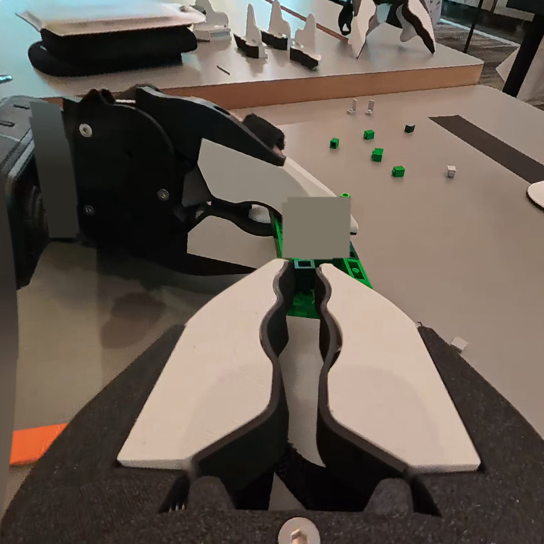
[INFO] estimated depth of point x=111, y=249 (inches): 11.4
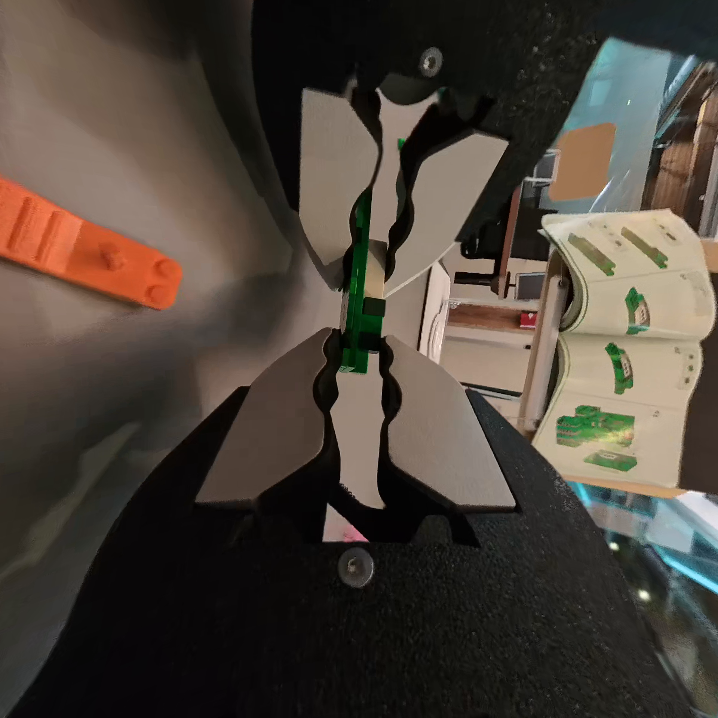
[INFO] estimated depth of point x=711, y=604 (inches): 117.2
